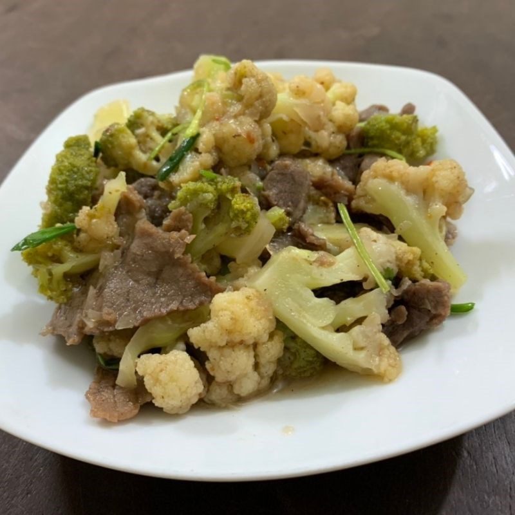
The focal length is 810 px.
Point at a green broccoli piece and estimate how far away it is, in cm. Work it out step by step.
Location: (70, 182)
Opposite edges: (51, 226), (85, 136)
Size in pixels = sqrt((85 - 51)^2 + (226 - 136)^2) = 96 px
Actual size ≈ 4.2 cm
Depth = focal length * actual size / size in pixels = 810 * 4.2 / 96 = 35.4 cm
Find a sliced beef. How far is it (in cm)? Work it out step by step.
Location: (147, 282)
Opposite edges: (84, 318), (190, 259)
Size in pixels = sqrt((190 - 84)^2 + (318 - 259)^2) = 121 px
Actual size ≈ 4.9 cm
Depth = focal length * actual size / size in pixels = 810 * 4.9 / 121 = 32.8 cm
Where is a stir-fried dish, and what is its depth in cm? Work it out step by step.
Location: (244, 239)
Opposite edges: (38, 280), (470, 194)
Size in pixels = sqrt((470 - 38)^2 + (280 - 194)^2) = 440 px
Actual size ≈ 18.5 cm
Depth = focal length * actual size / size in pixels = 810 * 18.5 / 440 = 34.1 cm
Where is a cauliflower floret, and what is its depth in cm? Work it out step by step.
Location: (418, 206)
Opposite edges: (379, 159), (465, 279)
Size in pixels = sqrt((465 - 379)^2 + (279 - 159)^2) = 148 px
Actual size ≈ 6.3 cm
Depth = focal length * actual size / size in pixels = 810 * 6.3 / 148 = 34.5 cm
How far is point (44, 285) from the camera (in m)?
0.340
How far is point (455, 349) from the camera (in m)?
0.314
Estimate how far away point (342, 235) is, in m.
0.349
